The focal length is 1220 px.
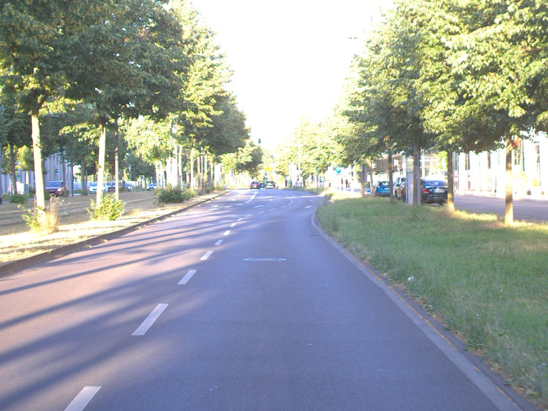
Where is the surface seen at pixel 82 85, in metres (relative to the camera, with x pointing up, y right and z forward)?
(3.27, -5.24, 33.41)

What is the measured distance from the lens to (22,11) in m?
21.1

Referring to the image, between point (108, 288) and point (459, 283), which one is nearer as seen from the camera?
point (459, 283)

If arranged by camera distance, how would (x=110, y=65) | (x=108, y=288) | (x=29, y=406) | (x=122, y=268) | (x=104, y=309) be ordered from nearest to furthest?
(x=29, y=406) < (x=104, y=309) < (x=108, y=288) < (x=122, y=268) < (x=110, y=65)

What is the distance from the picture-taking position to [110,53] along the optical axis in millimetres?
29917

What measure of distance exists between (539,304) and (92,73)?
59.8 feet

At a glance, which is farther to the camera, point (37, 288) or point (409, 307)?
point (37, 288)

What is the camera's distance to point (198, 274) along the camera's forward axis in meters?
20.9

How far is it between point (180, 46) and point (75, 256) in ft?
57.6

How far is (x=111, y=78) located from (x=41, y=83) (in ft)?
13.3

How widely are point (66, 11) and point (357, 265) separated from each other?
7.25m

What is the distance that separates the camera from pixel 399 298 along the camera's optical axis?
16.5 meters

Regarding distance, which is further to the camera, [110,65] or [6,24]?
[110,65]

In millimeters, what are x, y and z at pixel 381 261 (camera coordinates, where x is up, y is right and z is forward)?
(-1024, 1965, 22249)

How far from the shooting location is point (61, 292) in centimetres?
1758

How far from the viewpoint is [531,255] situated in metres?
22.1

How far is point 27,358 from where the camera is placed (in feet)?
35.8

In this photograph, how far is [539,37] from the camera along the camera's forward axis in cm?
2190

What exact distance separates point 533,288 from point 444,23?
14394 mm

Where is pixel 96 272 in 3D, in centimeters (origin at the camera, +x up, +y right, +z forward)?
(-118, -316, 2178)

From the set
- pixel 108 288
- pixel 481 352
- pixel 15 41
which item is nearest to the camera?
pixel 481 352

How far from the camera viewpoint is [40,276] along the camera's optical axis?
67.3ft

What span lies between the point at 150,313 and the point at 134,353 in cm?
336
